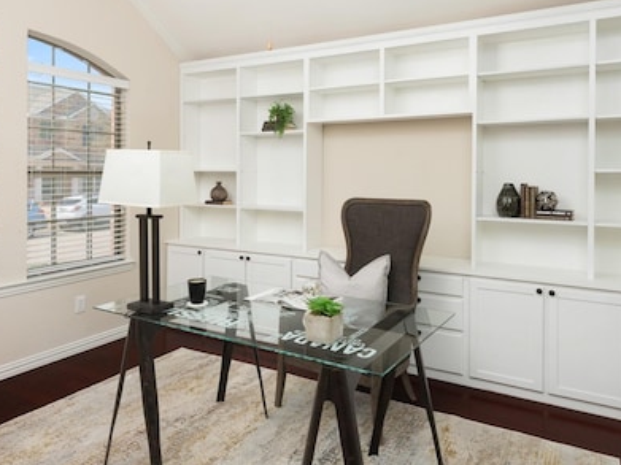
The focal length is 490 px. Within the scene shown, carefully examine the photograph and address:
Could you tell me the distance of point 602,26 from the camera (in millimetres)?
3054

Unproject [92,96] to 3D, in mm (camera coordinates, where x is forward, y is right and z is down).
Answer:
(3969, -1775, -1119)

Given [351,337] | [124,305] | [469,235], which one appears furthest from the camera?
[469,235]

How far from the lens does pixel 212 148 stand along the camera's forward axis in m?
4.88

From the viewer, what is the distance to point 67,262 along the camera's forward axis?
3914 mm

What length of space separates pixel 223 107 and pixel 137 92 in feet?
2.78

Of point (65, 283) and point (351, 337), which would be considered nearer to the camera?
point (351, 337)

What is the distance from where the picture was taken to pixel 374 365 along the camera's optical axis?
5.64ft

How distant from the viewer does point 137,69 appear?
424cm

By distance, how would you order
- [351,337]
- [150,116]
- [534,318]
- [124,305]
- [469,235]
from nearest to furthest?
[351,337]
[124,305]
[534,318]
[469,235]
[150,116]

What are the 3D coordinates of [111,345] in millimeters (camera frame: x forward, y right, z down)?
(4105, -1631, 918)

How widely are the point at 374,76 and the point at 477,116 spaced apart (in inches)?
39.2

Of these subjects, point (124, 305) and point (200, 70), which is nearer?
point (124, 305)

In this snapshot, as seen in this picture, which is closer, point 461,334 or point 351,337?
point 351,337

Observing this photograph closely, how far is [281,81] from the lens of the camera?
4459 millimetres

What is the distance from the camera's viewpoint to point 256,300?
8.49ft

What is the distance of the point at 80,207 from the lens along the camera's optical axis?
3.96 meters

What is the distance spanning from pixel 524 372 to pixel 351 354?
1834 mm

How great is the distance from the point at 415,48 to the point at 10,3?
2841 millimetres

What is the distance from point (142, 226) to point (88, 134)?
207 cm

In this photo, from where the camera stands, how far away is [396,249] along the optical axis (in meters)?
3.17

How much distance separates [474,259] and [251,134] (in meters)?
2.15

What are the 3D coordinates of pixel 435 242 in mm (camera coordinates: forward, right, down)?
(3842, 970, 67)
